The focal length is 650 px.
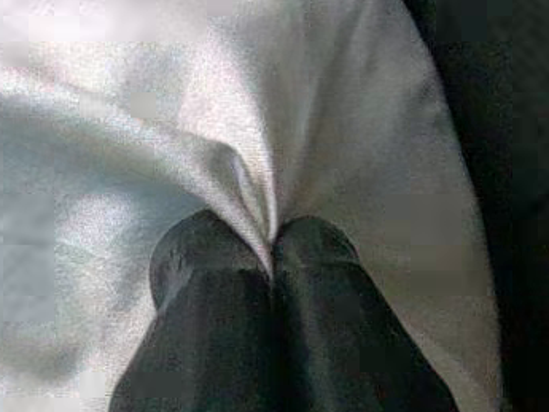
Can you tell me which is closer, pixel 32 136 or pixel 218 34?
pixel 32 136

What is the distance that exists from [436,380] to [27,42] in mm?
106

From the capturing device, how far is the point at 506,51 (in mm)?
296

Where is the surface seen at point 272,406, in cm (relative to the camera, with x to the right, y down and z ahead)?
(0.0, 2.0, 6.3)

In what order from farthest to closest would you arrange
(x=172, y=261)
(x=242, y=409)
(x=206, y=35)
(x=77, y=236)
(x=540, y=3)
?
1. (x=540, y=3)
2. (x=206, y=35)
3. (x=77, y=236)
4. (x=172, y=261)
5. (x=242, y=409)

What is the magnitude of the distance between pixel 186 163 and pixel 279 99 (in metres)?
0.035

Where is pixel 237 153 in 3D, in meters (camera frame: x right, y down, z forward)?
(-0.006, -0.008, 0.100)

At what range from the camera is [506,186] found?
292 millimetres

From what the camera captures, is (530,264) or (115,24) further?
(530,264)

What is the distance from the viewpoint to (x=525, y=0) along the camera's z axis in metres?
0.280

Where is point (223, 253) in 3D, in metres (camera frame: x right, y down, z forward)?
(-0.007, 0.006, 0.083)

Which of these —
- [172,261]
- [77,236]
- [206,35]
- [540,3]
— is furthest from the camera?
[540,3]

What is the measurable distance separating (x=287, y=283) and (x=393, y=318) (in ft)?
0.043

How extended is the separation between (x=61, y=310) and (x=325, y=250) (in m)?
0.048

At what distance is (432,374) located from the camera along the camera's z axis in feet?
0.221

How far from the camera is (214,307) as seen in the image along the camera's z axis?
0.231 feet

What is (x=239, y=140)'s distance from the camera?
0.340 ft

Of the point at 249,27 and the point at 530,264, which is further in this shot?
the point at 530,264

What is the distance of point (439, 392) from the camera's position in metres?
0.066

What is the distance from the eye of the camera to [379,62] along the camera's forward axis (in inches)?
8.73

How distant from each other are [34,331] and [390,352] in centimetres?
6.3

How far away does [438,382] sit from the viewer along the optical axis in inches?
2.64
